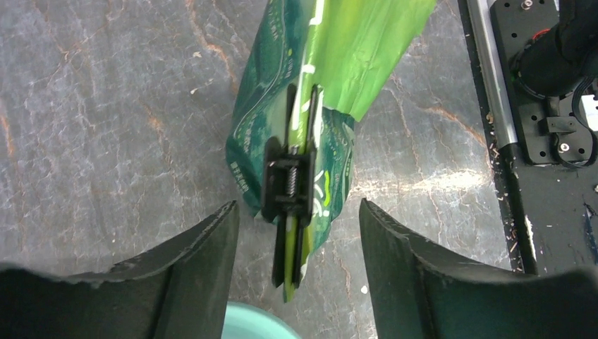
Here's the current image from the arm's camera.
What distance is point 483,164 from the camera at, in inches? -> Around 12.9 in.
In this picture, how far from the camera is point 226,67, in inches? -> Roughly 14.2 in from the viewpoint.
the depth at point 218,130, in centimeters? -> I'd estimate 34.4 cm.
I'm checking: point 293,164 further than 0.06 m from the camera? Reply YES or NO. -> YES
